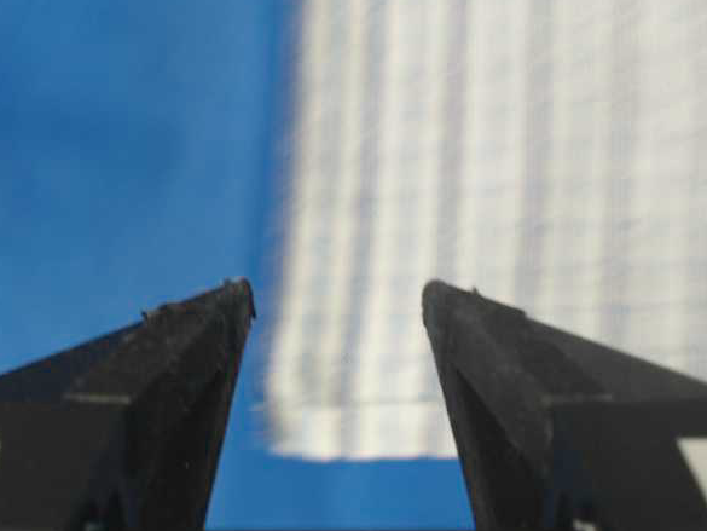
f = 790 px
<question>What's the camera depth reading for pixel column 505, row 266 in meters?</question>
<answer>Along the camera's viewing axis, pixel column 505, row 266 is 0.245 metres out.</answer>
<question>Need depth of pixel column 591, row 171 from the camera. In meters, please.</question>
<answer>From the lens, pixel column 591, row 171 is about 0.244 metres away.</answer>
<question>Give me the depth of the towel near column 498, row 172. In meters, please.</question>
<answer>Relative to the camera, the towel near column 498, row 172 sits at a depth of 0.248 metres.</answer>
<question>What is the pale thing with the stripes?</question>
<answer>It looks like a piece of cloth, perhaps a towel.</answer>
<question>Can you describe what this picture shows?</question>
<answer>Two dark gripper fingers reach in from the bottom corners above a blurry, pale striped cloth lying on a bright blue surface.</answer>
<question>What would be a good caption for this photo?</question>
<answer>A robot gripper hovers over a striped cloth on a blue surface.</answer>
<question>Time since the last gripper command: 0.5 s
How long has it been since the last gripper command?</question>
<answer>It has been 0.5 s since the last gripper command.</answer>
